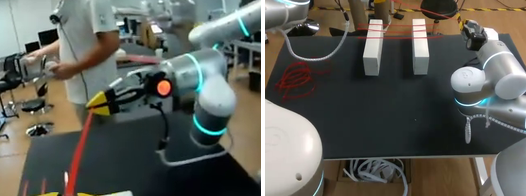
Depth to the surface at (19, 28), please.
~4.25 m
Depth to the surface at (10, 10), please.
~4.00 m
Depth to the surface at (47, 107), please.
~2.98 m
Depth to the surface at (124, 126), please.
~0.83 m
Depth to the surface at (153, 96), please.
~0.47 m
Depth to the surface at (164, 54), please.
~2.05 m
